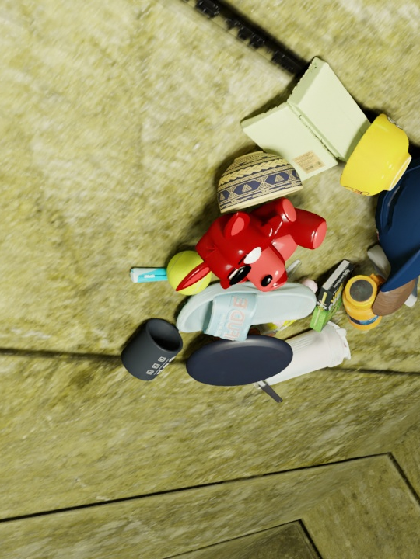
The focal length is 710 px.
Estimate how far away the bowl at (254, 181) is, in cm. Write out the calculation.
Edge pixels: (217, 201), (299, 175)
Actual size parallel to the image plane ≈ 11.2 cm
Apparent size = sqrt((299 - 217)^2 + (201 - 175)^2) = 86 px
Depth = focal length * actual size / apparent size = 710 * 11.2 / 86 = 92.5 cm
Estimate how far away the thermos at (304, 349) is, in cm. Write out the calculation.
Edge pixels: (264, 380), (349, 346)
Actual size parallel to the image plane ≈ 19.3 cm
Apparent size = sqrt((349 - 264)^2 + (380 - 346)^2) = 92 px
Depth = focal length * actual size / apparent size = 710 * 19.3 / 92 = 148.9 cm
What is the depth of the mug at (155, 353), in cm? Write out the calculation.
Edge pixels: (172, 324), (129, 373)
Actual size parallel to the image plane ≈ 10.8 cm
Apparent size = sqrt((172 - 129)^2 + (373 - 324)^2) = 65 px
Depth = focal length * actual size / apparent size = 710 * 10.8 / 65 = 118.0 cm
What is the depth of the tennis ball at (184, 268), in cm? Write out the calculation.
Edge pixels: (176, 254), (200, 292)
Actual size parallel to the image plane ≈ 6.6 cm
Apparent size = sqrt((200 - 176)^2 + (292 - 254)^2) = 45 px
Depth = focal length * actual size / apparent size = 710 * 6.6 / 45 = 104.1 cm
